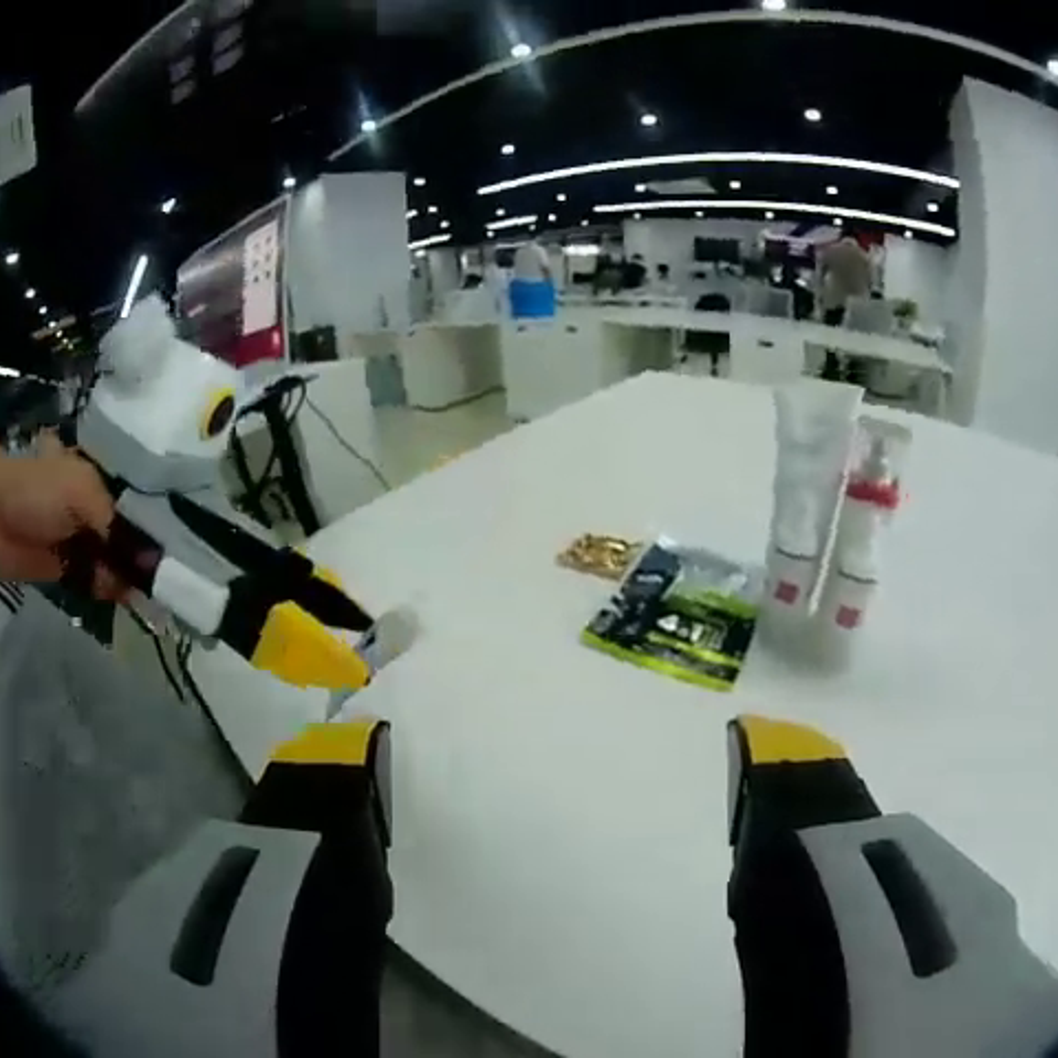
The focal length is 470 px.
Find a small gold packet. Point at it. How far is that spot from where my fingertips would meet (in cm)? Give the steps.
Where the fingertips would meet: pixel (597, 711), depth ≈ 12.8 cm
Small gold packet: pixel (605, 556), depth ≈ 44.4 cm
Ahead = object depth - fingertip depth = 44.4 - 12.8 = 31.6 cm
Right of the fingertips ≈ 3.3 cm
Down from the fingertips ≈ -2.1 cm
Distance = sqrt(ahead^2 + right^2 + down^2) = sqrt(31.6^2 + 3.3^2 + (-2.1)^2) = 31.8 cm
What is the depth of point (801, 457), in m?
0.266
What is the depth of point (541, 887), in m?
0.185
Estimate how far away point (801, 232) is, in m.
4.440
